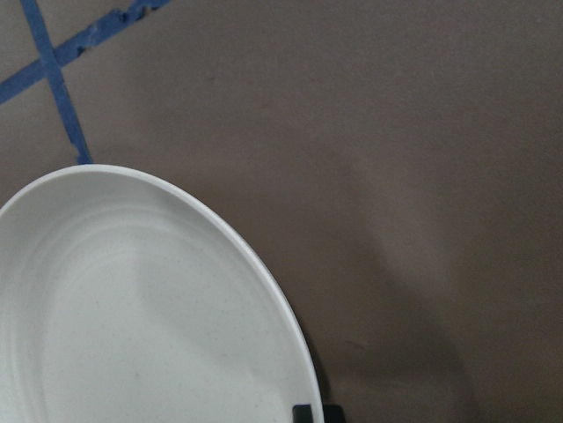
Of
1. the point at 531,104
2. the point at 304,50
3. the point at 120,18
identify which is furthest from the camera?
the point at 120,18

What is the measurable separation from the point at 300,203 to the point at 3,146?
169 millimetres

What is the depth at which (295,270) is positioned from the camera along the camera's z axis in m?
0.170

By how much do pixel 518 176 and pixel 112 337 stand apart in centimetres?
19.6

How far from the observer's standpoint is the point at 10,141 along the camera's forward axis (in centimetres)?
21.6

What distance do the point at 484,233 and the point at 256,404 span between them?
0.385 feet

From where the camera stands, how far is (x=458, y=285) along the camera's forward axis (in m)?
0.150

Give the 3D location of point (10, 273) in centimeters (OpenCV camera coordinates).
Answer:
(-14.3, 3.3, 21.3)

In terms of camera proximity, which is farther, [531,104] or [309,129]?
[309,129]

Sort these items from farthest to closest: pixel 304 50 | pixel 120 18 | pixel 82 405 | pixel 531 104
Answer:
pixel 82 405, pixel 120 18, pixel 304 50, pixel 531 104

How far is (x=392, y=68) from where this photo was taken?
0.146 m

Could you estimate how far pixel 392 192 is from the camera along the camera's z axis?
15.3 cm

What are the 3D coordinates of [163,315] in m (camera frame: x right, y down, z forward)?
(-0.057, 0.050, 0.195)

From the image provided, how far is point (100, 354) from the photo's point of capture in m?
0.212

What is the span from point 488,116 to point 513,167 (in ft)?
0.063

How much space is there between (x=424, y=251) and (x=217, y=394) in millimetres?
113

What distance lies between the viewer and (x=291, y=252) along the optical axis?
170mm

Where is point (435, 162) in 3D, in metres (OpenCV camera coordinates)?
(0.055, -0.017, 0.146)

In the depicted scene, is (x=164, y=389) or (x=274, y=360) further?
(x=164, y=389)

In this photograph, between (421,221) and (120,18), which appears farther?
(120,18)

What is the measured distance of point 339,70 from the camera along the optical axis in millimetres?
152

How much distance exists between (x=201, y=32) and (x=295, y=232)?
91 millimetres

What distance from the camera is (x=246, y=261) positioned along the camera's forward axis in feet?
0.537
